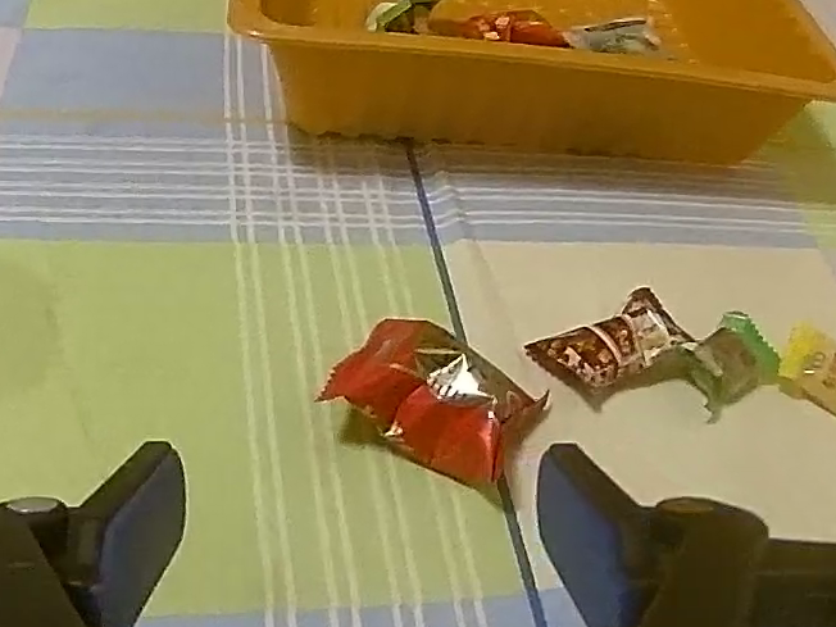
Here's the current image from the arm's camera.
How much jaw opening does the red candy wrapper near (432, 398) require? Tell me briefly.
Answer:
It measures about 0.036 m.
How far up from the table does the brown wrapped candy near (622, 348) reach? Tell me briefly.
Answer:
I'd say 0.020 m.
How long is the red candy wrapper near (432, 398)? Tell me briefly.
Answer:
Around 0.054 m long.
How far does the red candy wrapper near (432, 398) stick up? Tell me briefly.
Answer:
It stands 0.025 m high.
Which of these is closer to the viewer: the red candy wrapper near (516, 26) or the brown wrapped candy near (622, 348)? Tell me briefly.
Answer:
The brown wrapped candy, by the look of it.
